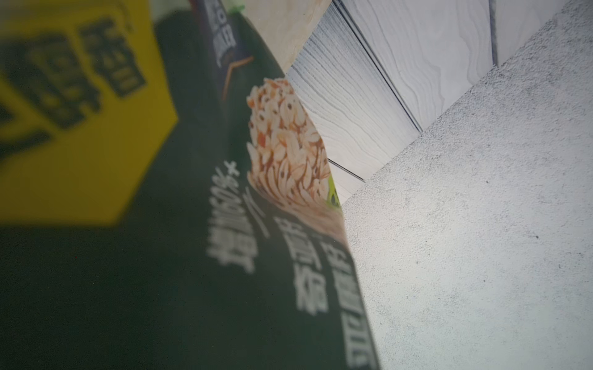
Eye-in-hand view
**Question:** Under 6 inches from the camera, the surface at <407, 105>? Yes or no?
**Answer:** No

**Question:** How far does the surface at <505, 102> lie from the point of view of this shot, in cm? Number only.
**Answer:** 32.9

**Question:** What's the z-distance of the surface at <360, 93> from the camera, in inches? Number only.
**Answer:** 14.8

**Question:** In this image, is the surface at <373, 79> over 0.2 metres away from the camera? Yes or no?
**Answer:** Yes

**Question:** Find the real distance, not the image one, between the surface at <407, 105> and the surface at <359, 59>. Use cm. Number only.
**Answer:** 11.7

